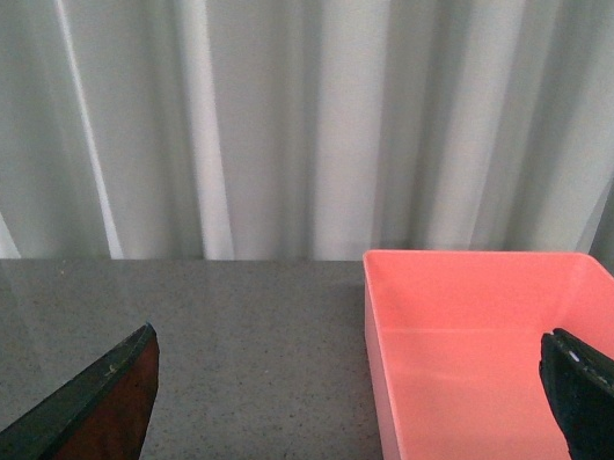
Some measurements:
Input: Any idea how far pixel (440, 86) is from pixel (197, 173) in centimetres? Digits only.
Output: 32.9
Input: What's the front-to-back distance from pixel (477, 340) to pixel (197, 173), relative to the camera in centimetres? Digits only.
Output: 9.6
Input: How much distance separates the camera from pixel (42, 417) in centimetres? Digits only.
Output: 6.9
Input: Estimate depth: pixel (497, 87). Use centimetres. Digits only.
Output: 55.0
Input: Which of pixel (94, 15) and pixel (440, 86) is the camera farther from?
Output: pixel (440, 86)
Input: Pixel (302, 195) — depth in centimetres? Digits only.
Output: 65.4
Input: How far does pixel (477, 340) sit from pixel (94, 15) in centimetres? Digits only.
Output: 55.1
